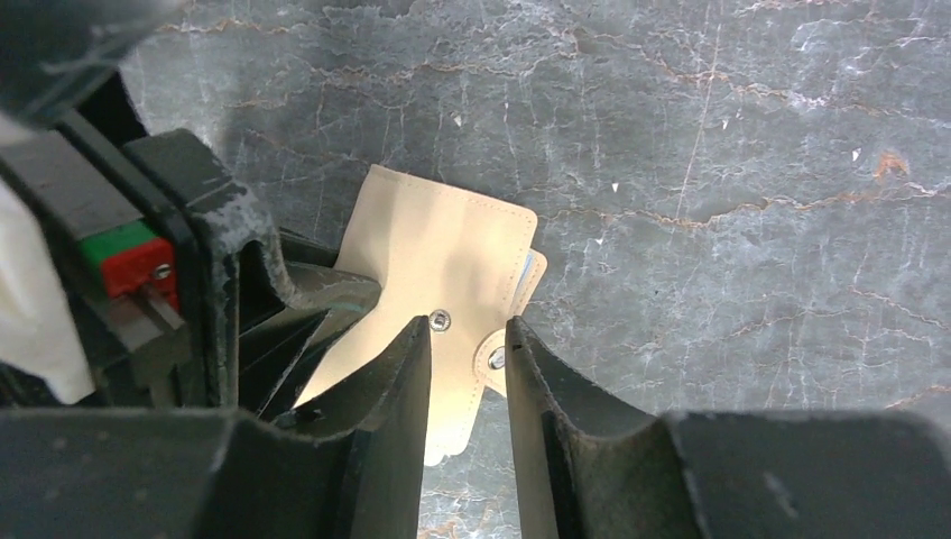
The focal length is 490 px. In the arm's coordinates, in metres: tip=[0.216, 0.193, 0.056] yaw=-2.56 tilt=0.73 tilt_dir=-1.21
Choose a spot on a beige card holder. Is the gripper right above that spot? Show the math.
Beige card holder: at (437, 238)
Where the gripper would land: (446, 293)
Offset right in the picture ≈ -0.004 m
Offset up in the picture ≈ 0.022 m
Picture right, in the arm's axes = (cos(yaw), sin(yaw)) = (cos(-2.56), sin(-2.56)) = (-0.836, -0.549)
Picture up, in the arm's axes = (-sin(yaw), cos(yaw)) = (0.549, -0.836)
Move = offset right * picture right + offset up * picture up = -0.004 * (-0.836, -0.549) + 0.022 * (0.549, -0.836) = (0.015, -0.016) m
Target = tip + move = (0.216, 0.193) + (0.015, -0.016) = (0.231, 0.177) m
Length of the move = sqrt(0.015^2 + (-0.016)^2) = 0.022 m
Lined up (within 0.02 m)? 0.022 >= 0.02, so no
